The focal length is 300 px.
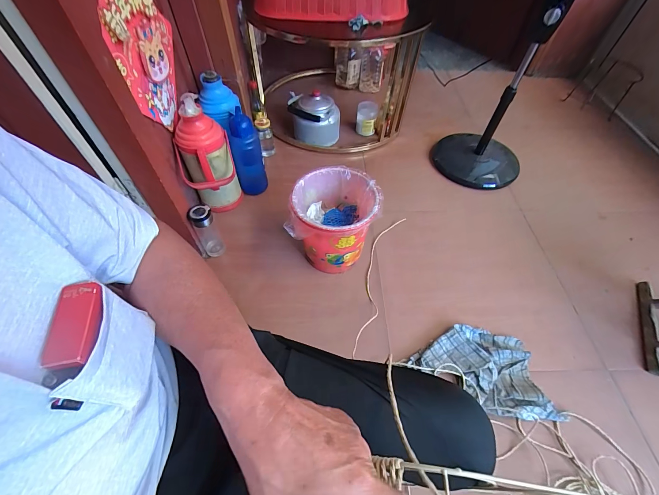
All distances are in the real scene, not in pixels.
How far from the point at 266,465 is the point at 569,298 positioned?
1.08 metres

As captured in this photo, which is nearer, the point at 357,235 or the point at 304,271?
the point at 357,235

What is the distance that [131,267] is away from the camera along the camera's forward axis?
29.5cm

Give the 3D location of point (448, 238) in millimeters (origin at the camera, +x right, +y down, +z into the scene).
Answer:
(430, -31, 1070)

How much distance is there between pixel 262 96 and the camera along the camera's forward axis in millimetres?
1357

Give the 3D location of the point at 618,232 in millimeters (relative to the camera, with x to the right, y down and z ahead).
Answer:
(1059, -54, 1085)

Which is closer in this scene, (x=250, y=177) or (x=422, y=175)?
(x=250, y=177)

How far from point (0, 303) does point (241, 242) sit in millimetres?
872

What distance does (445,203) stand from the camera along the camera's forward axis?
119.0 centimetres

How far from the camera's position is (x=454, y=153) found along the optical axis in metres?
1.32

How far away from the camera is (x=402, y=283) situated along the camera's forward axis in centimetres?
96.4

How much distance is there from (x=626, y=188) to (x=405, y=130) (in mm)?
956

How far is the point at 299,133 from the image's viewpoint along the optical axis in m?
1.34

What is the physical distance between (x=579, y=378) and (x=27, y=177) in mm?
1127

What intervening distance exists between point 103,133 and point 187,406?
0.62m

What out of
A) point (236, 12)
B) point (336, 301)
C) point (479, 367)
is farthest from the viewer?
point (236, 12)

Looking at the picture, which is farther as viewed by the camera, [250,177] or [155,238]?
[250,177]

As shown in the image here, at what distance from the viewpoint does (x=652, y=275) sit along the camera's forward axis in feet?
3.23

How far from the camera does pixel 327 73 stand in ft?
5.71

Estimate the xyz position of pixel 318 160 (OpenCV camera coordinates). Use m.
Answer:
(-0.048, -0.385, 1.308)

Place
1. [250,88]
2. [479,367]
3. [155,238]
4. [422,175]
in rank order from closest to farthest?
1. [155,238]
2. [479,367]
3. [250,88]
4. [422,175]

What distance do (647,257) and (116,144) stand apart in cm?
163.9

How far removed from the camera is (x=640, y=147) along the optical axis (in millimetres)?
1384
